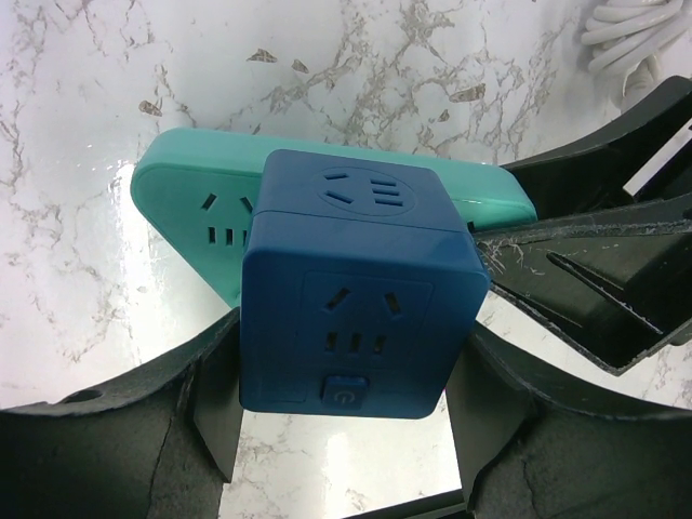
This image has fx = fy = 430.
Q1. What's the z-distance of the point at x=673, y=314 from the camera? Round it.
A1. ~6 inches.

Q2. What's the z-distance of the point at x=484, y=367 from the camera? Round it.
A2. ~4 inches.

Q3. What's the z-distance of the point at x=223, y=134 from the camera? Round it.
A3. ~6 inches.

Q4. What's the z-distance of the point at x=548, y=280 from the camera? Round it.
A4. ~6 inches.

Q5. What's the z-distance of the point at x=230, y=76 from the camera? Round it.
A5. ~9 inches.

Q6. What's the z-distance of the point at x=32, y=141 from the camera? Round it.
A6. ~8 inches.

